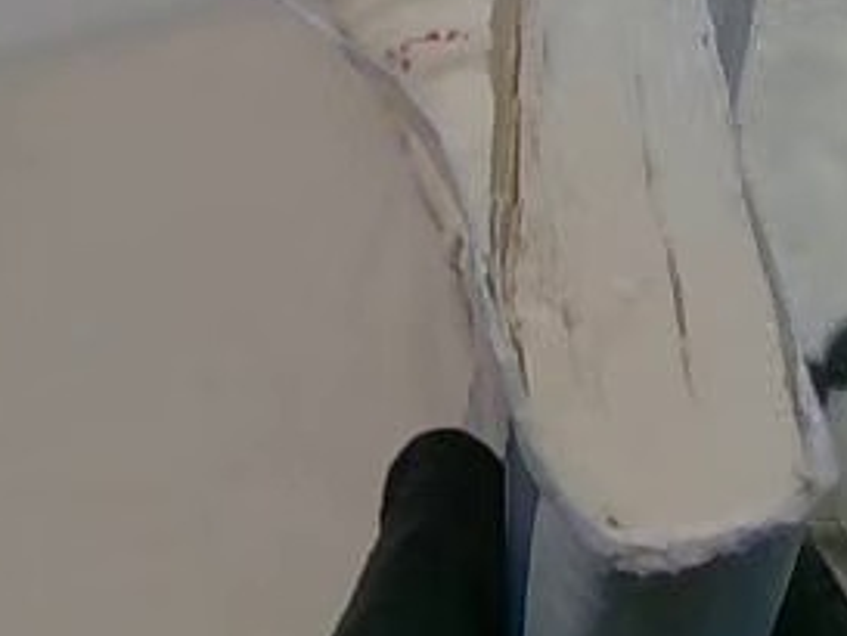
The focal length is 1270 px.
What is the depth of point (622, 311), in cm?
6.6
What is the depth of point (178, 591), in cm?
42.3
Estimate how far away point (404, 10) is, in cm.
66.3
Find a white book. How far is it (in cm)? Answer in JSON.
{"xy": [671, 466], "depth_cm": 6.0}
